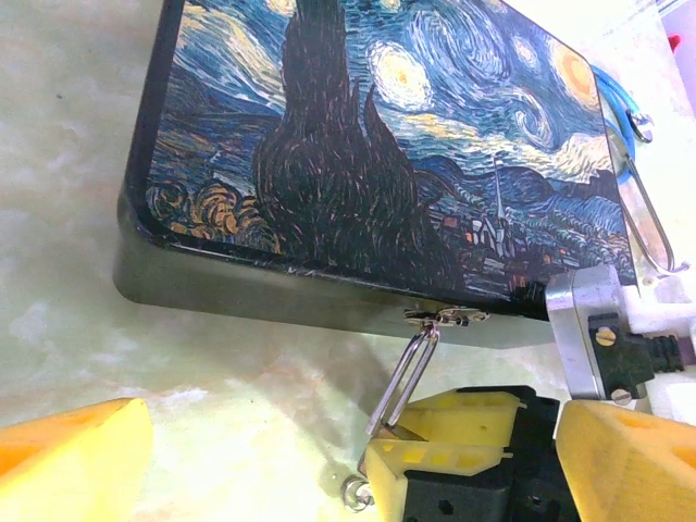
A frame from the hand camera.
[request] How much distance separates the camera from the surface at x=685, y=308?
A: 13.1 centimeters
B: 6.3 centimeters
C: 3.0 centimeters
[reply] A
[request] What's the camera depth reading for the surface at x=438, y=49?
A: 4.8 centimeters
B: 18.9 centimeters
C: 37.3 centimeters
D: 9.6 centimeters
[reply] B
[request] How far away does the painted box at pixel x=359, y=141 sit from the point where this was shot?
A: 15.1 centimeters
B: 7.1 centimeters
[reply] A
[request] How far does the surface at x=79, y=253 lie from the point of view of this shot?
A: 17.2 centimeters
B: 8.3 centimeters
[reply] A
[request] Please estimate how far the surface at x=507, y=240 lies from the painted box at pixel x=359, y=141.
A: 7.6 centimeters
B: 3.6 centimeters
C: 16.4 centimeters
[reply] A
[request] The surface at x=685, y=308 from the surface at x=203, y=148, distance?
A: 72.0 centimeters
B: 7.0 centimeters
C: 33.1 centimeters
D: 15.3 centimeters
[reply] D
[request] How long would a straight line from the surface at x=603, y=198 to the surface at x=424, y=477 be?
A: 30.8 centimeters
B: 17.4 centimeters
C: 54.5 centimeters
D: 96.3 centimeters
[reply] B
